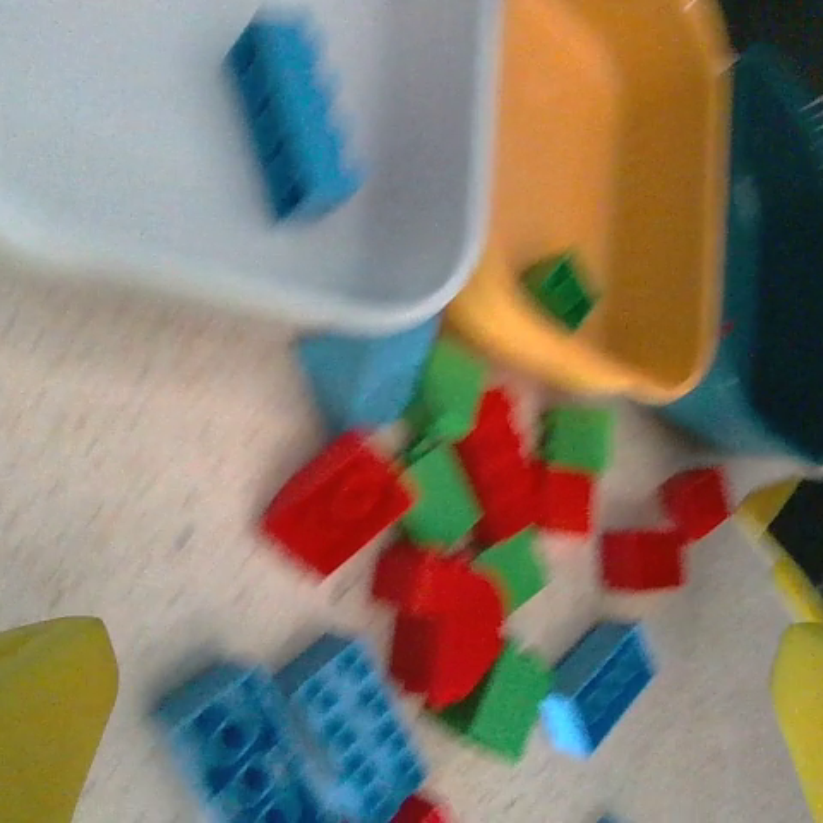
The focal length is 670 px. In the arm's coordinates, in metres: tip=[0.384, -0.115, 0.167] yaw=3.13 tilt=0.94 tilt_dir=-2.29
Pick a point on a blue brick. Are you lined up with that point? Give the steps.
Blue brick: at (338, 693)
Spot straight below the gripper: (119, 586)
Gap right in the image ≈ 0.067 m
Gap up in the image ≈ -0.037 m
Image right, in the arm's axes = (cos(yaw), sin(yaw)) = (cos(3.13), sin(3.13)) = (-1.000, 0.012)
Image up, in the arm's axes = (-sin(yaw), cos(yaw)) = (-0.012, -1.000)
Move = gap right × image right + gap up × image up = 0.067 × (-1.000, 0.012) + (-0.037) × (-0.012, -1.000) = (-0.067, 0.038) m
New position = tip + move = (0.384, -0.115) + (-0.067, 0.038) = (0.317, -0.077) m
Length of the move = √((-0.067)² + 0.038²) = 0.077 m
Lined up (within 0.02 m)? 0.077 ≥ 0.02, so no
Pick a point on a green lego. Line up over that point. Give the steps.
Green lego: at (494, 719)
Spot straight below the gripper: (119, 586)
Gap right in the image ≈ 0.134 m
Gap up in the image ≈ -0.054 m
Image right, in the arm's axes = (cos(yaw), sin(yaw)) = (cos(3.13), sin(3.13)) = (-1.000, 0.012)
Image up, in the arm's axes = (-sin(yaw), cos(yaw)) = (-0.012, -1.000)
Move = gap right × image right + gap up × image up = 0.134 × (-1.000, 0.012) + (-0.054) × (-0.012, -1.000) = (-0.133, 0.056) m
New position = tip + move = (0.384, -0.115) + (-0.133, 0.056) = (0.251, -0.059) m
Length of the move = √((-0.133)² + 0.056²) = 0.144 m
Lined up to begin with (within 0.02 m)? 0.144 ≥ 0.02, so no
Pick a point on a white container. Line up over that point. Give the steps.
White container: at (79, 127)
Spot straight below the gripper: (119, 586)
Gap right in the image ≈ -0.027 m
Gap up in the image ≈ 0.144 m
Image right, in the arm's axes = (cos(yaw), sin(yaw)) = (cos(3.13), sin(3.13)) = (-1.000, 0.012)
Image up, in the arm's axes = (-sin(yaw), cos(yaw)) = (-0.012, -1.000)
Move = gap right × image right + gap up × image up = -0.027 × (-1.000, 0.012) + 0.144 × (-0.012, -1.000) = (0.025, -0.144) m
New position = tip + move = (0.384, -0.115) + (0.025, -0.144) = (0.409, -0.259) m
Length of the move = √(0.025² + (-0.144)²) = 0.146 m
Lined up to begin with (within 0.02 m)? 0.146 ≥ 0.02, so no
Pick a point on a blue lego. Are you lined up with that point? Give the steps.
Blue lego: at (606, 669)
Spot straight below the gripper: (119, 586)
Gap right in the image ≈ 0.221 m
Gap up in the image ≈ -0.047 m
Image right, in the arm's axes = (cos(yaw), sin(yaw)) = (cos(3.13), sin(3.13)) = (-1.000, 0.012)
Image up, in the arm's axes = (-sin(yaw), cos(yaw)) = (-0.012, -1.000)
Move = gap right × image right + gap up × image up = 0.221 × (-1.000, 0.012) + (-0.047) × (-0.012, -1.000) = (-0.220, 0.050) m
New position = tip + move = (0.384, -0.115) + (-0.220, 0.050) = (0.164, -0.065) m
Length of the move = √((-0.220)² + 0.050²) = 0.226 m
Lined up (within 0.02 m)? 0.226 ≥ 0.02, so no
